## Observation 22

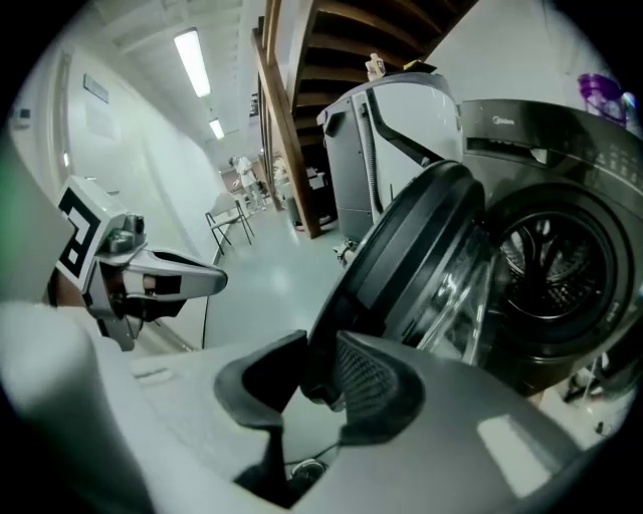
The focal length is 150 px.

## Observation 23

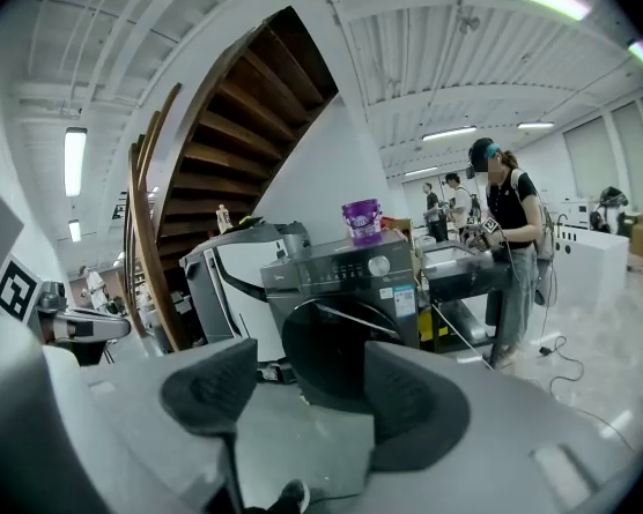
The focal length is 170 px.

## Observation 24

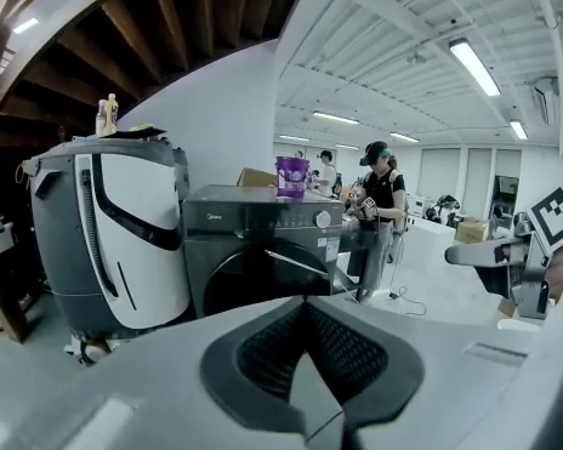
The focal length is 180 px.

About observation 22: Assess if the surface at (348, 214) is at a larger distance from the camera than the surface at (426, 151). yep
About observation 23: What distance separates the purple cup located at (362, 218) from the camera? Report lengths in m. approximately 0.705 m
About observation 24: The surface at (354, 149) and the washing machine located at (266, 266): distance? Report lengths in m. approximately 5.247 m
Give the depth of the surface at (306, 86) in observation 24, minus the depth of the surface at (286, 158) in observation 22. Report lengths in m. 1.657 m
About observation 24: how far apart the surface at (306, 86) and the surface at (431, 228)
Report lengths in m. approximately 3.329 m
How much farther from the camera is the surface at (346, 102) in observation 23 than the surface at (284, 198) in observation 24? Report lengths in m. 0.948 m
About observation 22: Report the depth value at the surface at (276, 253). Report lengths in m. approximately 1.654 m
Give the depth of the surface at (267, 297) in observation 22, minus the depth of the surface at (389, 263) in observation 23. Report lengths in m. 0.639 m
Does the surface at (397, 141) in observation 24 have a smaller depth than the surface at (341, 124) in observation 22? nope
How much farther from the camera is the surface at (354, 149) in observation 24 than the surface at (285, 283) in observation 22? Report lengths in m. 3.549 m
